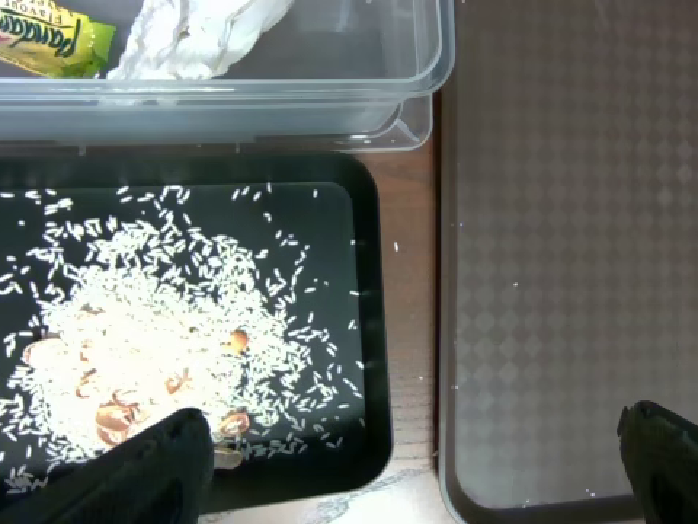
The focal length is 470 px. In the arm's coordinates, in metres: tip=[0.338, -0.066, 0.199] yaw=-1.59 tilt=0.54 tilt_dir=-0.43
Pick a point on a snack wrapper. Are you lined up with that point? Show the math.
Snack wrapper: at (32, 34)
Spot straight below the gripper: (332, 328)
Offset right in the image: about -0.160 m
Offset up in the image: about 0.155 m
Image right, in the arm's axes = (cos(yaw), sin(yaw)) = (cos(-1.59), sin(-1.59)) = (-0.019, -1.000)
Image up, in the arm's axes = (-sin(yaw), cos(yaw)) = (1.000, -0.019)
Move = offset right * image right + offset up * image up = -0.160 * (-0.019, -1.000) + 0.155 * (1.000, -0.019) = (0.158, 0.157) m
New position = tip + move = (0.338, -0.066) + (0.158, 0.157) = (0.496, 0.091) m
Distance to move = sqrt(0.158^2 + 0.157^2) = 0.223 m
Lined up (within 0.02 m)? 0.223 >= 0.02, so no
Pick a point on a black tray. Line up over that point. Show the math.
Black tray: at (332, 220)
Spot straight below the gripper: (332, 328)
Offset right in the image: about -0.001 m
Offset up in the image: about 0.067 m
Image right, in the arm's axes = (cos(yaw), sin(yaw)) = (cos(-1.59), sin(-1.59)) = (-0.019, -1.000)
Image up, in the arm's axes = (-sin(yaw), cos(yaw)) = (1.000, -0.019)
Move = offset right * image right + offset up * image up = -0.001 * (-0.019, -1.000) + 0.067 * (1.000, -0.019) = (0.067, 0.000) m
New position = tip + move = (0.338, -0.066) + (0.067, 0.000) = (0.405, -0.066) m
Distance to move = sqrt(0.067^2 + 0.000^2) = 0.067 m
Lined up before moving (within 0.02 m)? 0.067 >= 0.02, so no
